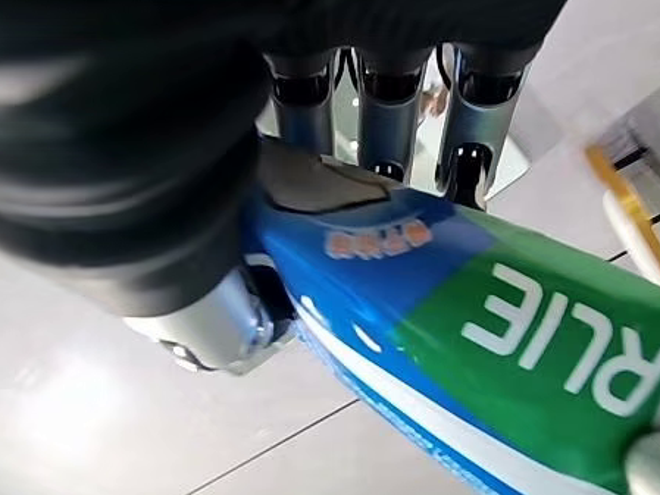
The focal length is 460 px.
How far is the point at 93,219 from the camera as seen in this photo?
6.9 centimetres

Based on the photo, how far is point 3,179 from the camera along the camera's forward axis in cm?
6.0

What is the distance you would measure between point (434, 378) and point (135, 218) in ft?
0.186

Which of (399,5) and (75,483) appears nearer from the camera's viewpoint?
(399,5)

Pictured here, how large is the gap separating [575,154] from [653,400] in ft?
1.988

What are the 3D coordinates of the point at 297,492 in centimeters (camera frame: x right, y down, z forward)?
(-7.3, 55.1, 99.8)

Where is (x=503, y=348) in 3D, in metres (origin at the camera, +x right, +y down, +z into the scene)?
(0.033, 0.019, 0.085)

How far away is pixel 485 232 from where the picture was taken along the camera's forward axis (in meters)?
0.096

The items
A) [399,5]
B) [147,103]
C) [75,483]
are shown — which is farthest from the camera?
[75,483]

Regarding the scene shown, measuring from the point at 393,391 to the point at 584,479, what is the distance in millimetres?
34

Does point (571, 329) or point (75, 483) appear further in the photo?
point (75, 483)

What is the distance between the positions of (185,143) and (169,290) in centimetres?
3.4

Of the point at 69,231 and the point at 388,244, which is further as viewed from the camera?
the point at 388,244

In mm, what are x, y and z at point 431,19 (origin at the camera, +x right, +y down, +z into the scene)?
(17, -38, 82)

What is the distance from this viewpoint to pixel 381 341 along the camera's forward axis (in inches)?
3.30

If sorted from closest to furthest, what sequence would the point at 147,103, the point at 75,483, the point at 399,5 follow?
the point at 147,103 → the point at 399,5 → the point at 75,483

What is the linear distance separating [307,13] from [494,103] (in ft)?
0.229

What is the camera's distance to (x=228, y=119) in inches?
2.86

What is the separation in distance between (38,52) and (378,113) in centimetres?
11.3

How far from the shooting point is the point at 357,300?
8.6 cm

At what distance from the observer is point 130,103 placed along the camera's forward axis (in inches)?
2.29

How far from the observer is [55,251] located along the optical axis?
0.072 metres

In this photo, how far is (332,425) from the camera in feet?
2.828
